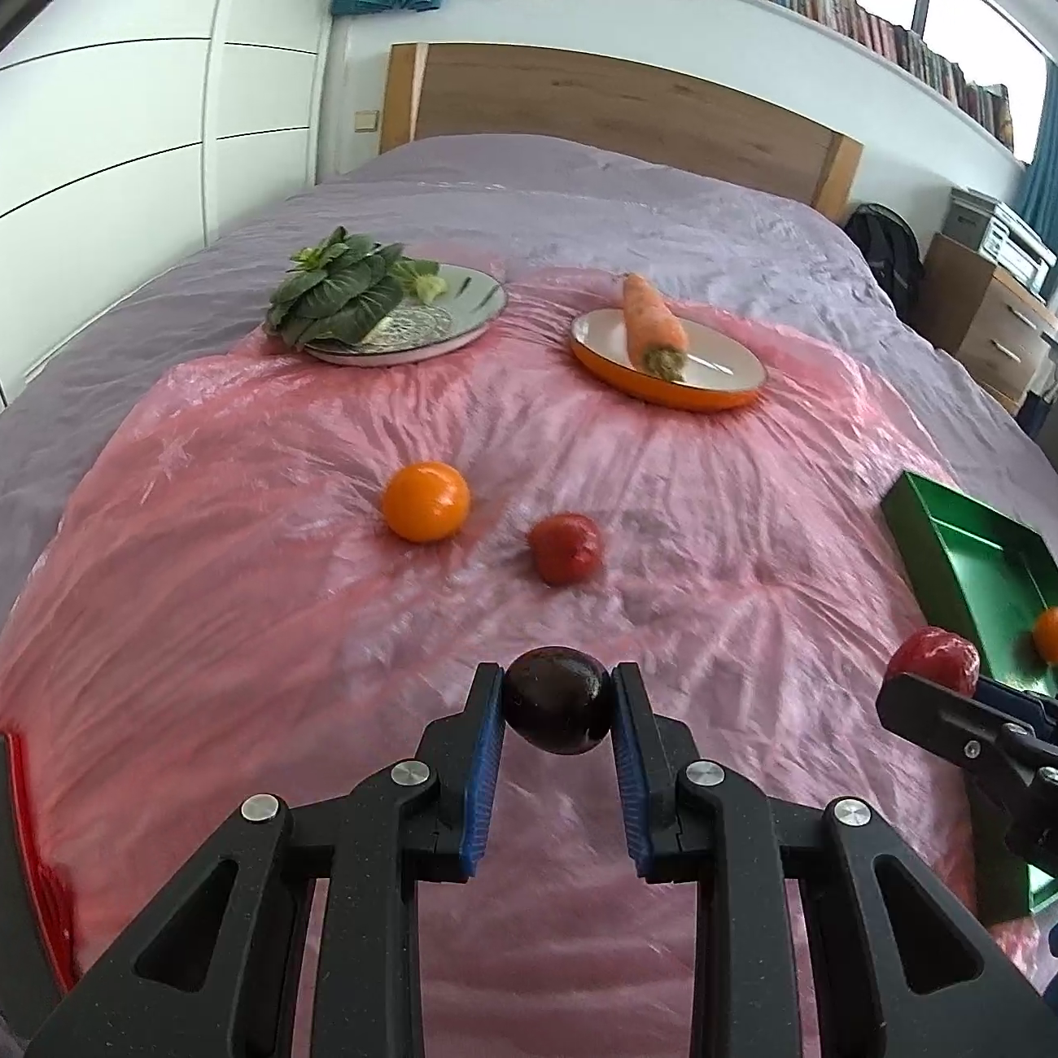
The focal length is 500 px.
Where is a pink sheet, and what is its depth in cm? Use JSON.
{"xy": [222, 630], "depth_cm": 16.8}
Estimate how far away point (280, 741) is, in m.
0.149
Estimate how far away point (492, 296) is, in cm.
39.8
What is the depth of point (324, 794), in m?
0.141
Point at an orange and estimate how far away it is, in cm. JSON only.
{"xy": [426, 497], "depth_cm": 21.7}
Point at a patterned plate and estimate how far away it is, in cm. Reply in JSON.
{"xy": [417, 332], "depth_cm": 38.4}
